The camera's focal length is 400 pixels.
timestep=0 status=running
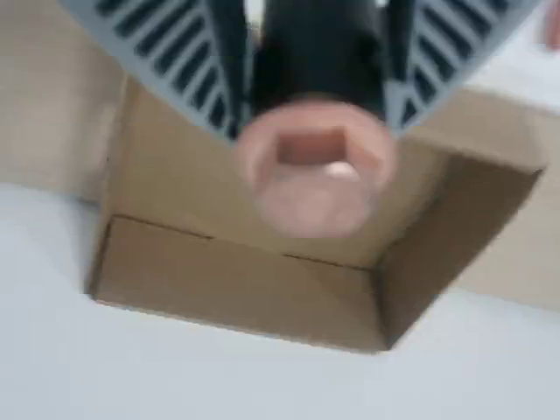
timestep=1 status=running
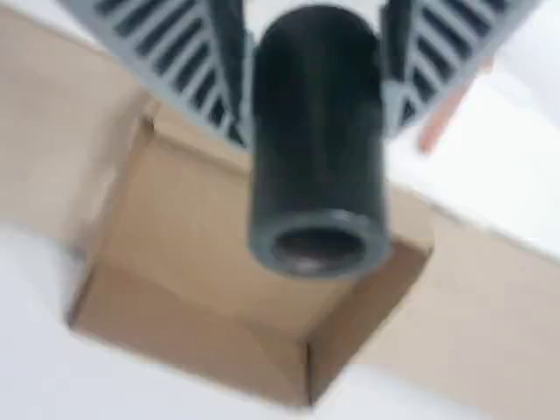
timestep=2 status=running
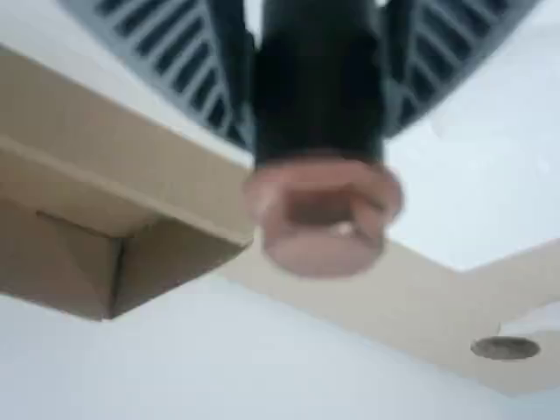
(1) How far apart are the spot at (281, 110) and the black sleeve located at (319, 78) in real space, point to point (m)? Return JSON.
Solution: {"estimate_m": 0.015}
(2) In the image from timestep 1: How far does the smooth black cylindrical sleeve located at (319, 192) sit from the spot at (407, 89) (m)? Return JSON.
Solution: {"estimate_m": 0.037}
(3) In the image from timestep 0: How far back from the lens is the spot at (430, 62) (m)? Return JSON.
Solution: {"estimate_m": 0.101}
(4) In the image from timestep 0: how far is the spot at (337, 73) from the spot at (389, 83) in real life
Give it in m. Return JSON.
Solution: {"estimate_m": 0.017}
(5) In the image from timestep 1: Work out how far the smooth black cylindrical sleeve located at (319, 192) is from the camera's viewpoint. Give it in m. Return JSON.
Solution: {"estimate_m": 0.096}
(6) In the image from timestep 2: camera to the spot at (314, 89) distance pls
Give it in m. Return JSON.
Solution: {"estimate_m": 0.121}
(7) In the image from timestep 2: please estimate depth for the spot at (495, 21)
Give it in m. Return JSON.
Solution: {"estimate_m": 0.094}
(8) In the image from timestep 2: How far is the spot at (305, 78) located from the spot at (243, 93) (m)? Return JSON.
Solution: {"estimate_m": 0.024}
